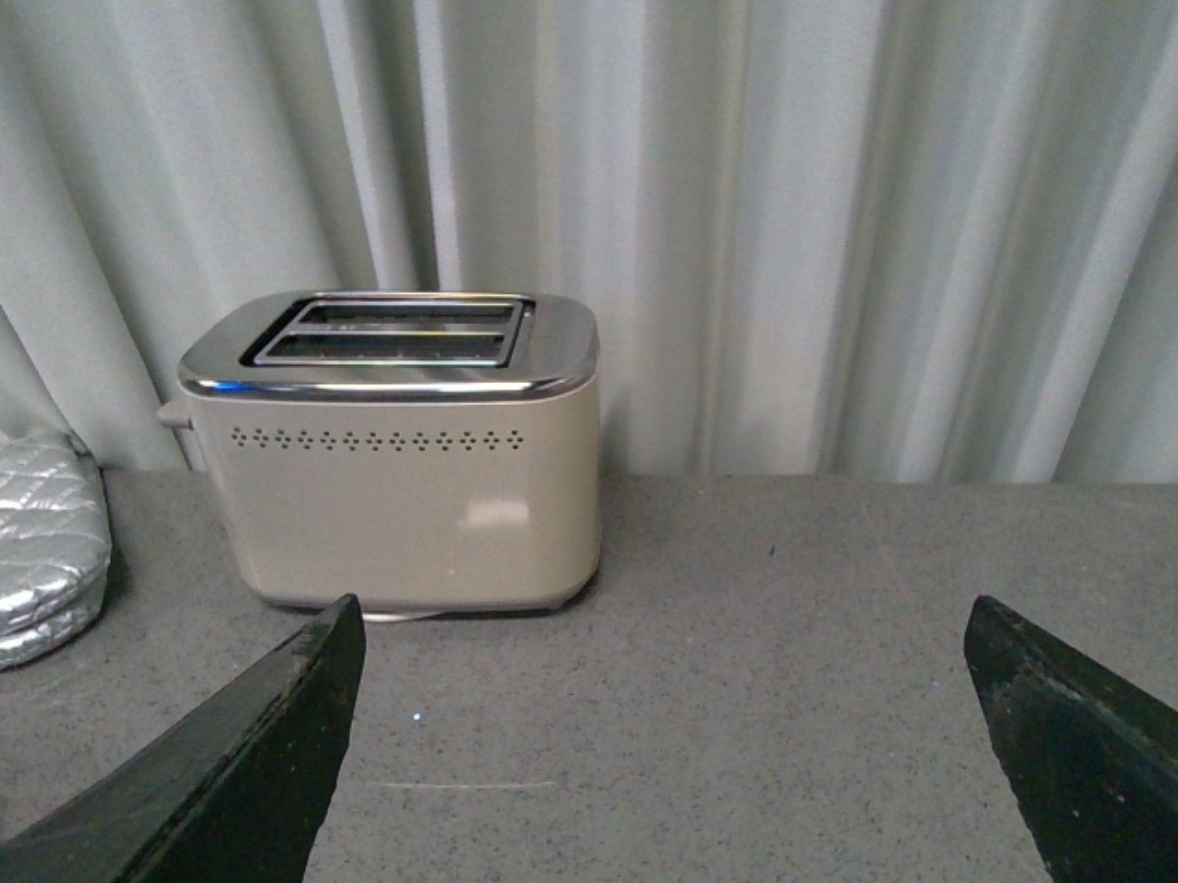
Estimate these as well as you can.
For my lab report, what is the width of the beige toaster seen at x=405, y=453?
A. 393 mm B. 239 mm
B.
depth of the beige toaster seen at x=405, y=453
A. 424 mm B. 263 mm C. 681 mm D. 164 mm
A.
